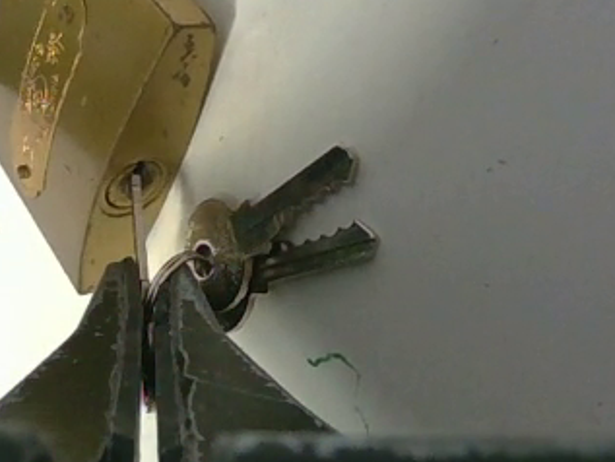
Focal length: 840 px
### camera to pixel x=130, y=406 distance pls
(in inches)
Close to 3.4 in.

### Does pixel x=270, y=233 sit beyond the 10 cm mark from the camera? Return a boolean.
True

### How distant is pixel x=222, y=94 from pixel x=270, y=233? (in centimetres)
That's roughly 2.6 cm.

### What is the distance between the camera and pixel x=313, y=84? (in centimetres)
Maybe 13.0 cm.

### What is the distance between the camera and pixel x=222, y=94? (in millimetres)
It's 145 mm away.

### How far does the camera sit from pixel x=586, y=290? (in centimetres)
Looks like 10.6 cm.

